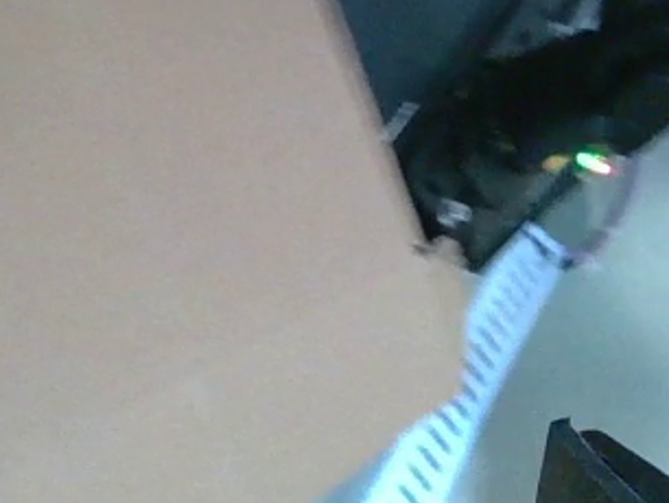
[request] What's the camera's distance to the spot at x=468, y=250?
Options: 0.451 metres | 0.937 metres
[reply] 0.451 metres
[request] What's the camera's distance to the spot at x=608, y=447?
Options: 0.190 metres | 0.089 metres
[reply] 0.089 metres
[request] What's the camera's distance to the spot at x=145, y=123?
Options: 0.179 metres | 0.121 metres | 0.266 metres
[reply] 0.266 metres
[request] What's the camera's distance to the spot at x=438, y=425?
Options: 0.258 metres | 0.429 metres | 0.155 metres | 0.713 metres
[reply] 0.429 metres
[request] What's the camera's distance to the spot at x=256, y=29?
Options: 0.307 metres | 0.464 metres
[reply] 0.307 metres
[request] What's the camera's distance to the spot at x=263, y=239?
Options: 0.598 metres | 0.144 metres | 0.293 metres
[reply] 0.293 metres
